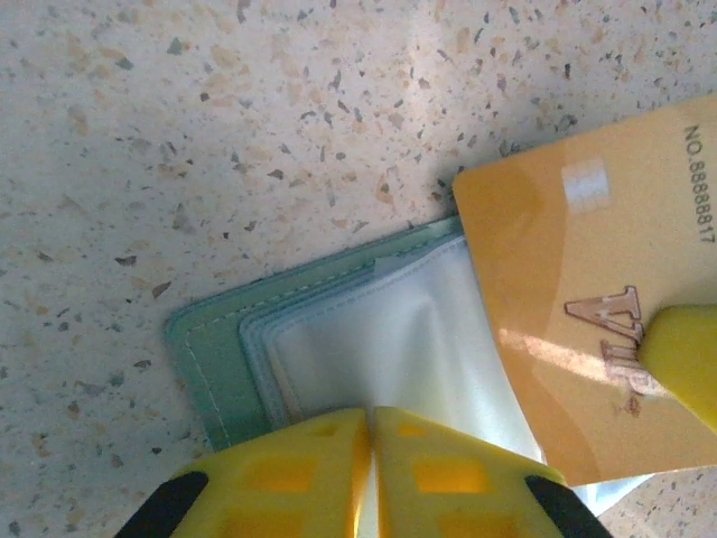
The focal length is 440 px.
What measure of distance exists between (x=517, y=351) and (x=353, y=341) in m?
0.04

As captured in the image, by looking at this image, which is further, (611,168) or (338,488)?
(611,168)

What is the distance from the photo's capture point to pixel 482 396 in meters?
0.10

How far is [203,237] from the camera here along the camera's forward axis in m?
0.08

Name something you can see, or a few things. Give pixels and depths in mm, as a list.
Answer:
- card (570,326): 98 mm

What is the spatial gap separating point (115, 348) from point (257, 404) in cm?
2.8

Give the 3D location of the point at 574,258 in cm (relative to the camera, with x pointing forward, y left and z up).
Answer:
(9.3, -4.6, 0.2)

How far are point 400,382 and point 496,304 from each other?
0.03 meters

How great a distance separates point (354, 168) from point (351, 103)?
0.50 inches

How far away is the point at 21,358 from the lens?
0.07 metres

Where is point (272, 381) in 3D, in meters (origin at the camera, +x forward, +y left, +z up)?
(0.086, 0.017, -0.022)

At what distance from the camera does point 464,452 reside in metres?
0.07

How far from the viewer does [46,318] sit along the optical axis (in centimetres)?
7.3

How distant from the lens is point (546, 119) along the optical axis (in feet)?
0.35

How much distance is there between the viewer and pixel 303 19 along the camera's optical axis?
0.263ft

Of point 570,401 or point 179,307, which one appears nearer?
point 179,307

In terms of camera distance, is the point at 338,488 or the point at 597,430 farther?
the point at 597,430

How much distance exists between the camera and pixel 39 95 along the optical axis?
0.07 m
